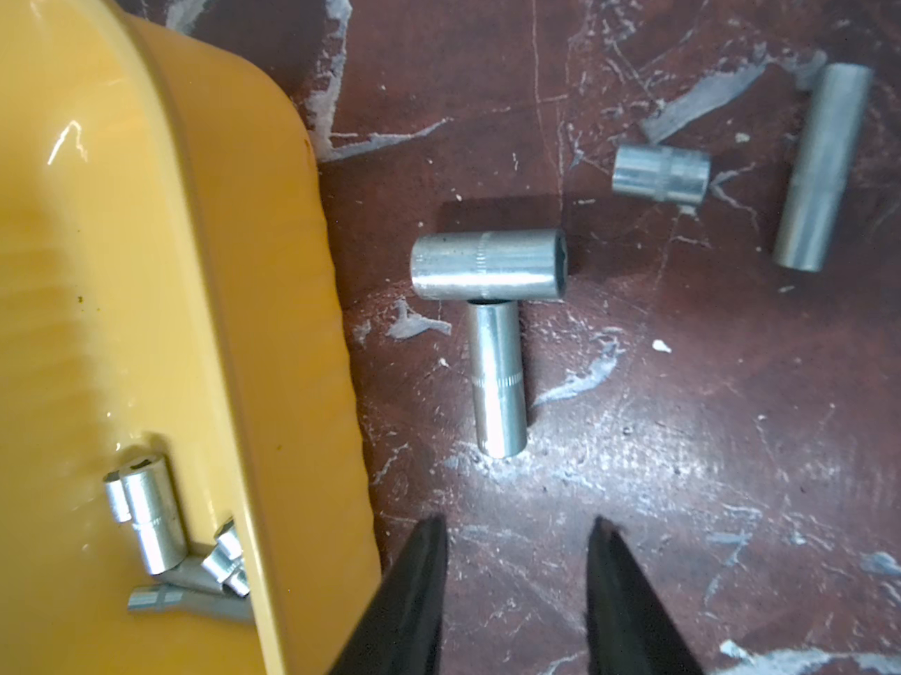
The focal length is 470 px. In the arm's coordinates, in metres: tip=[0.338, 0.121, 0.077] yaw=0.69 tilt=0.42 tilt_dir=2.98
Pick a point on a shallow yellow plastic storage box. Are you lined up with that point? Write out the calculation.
Shallow yellow plastic storage box: pixel (96, 306)
Spot straight below the gripper: (570, 404)
Error right in the image: about -0.219 m
Error up in the image: about 0.016 m
Image right, in the arm's axes = (cos(yaw), sin(yaw)) = (cos(0.69), sin(0.69)) = (0.771, 0.637)
Image up, in the arm's axes = (-sin(yaw), cos(yaw)) = (-0.637, 0.771)
Move = error right * image right + error up * image up = -0.219 * (0.771, 0.637) + 0.016 * (-0.637, 0.771) = (-0.179, -0.127) m
Goal = tip + move = (0.338, 0.121) + (-0.179, -0.127) = (0.159, -0.006) m
Distance to move = sqrt((-0.179)^2 + (-0.127)^2) = 0.219 m
Lined up (within 0.02 m)? 0.219 >= 0.02, so no
